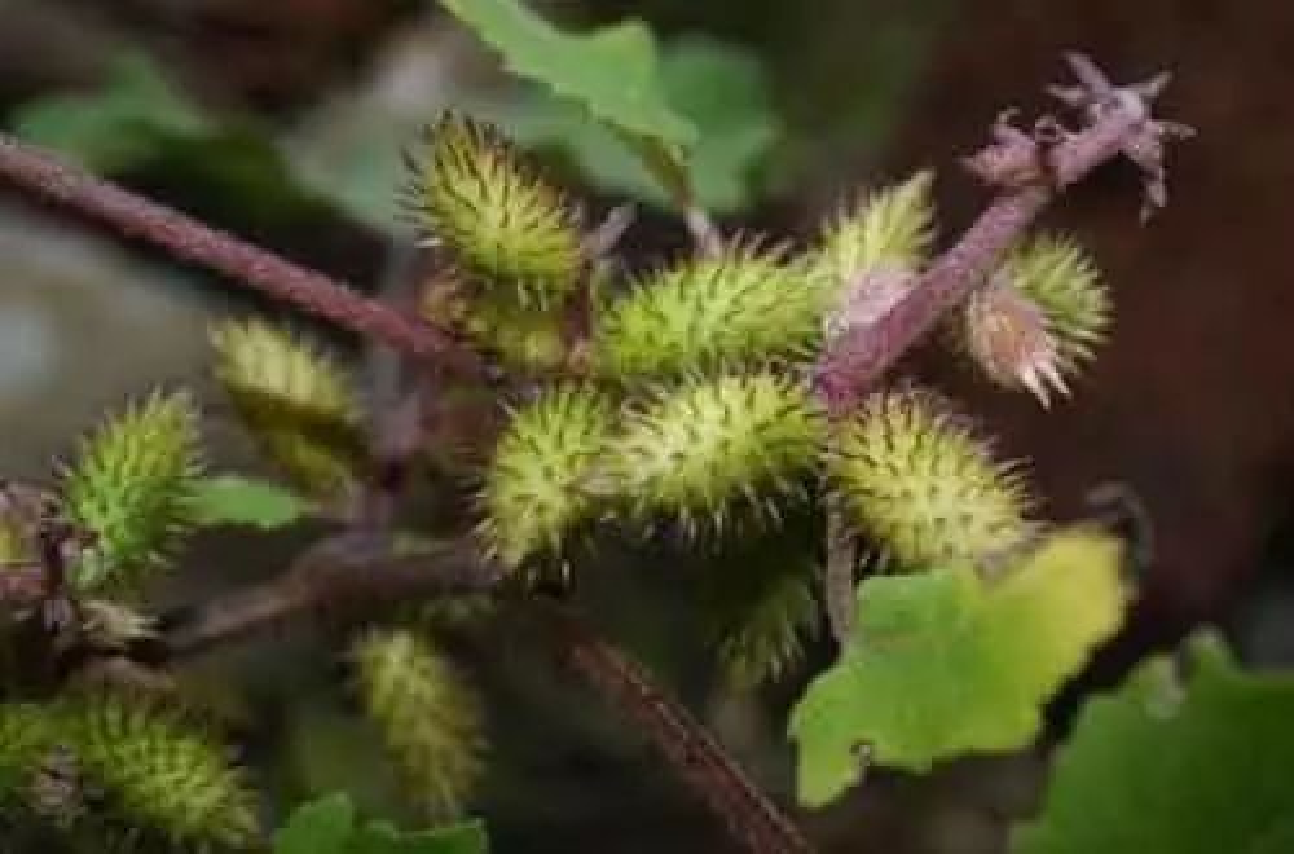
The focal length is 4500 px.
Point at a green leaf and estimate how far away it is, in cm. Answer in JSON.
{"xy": [956, 661], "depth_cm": 35.9}
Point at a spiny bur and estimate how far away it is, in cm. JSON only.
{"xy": [710, 317], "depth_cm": 40.4}
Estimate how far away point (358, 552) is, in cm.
45.2
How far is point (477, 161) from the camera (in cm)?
41.8
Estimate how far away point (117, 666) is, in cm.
42.2
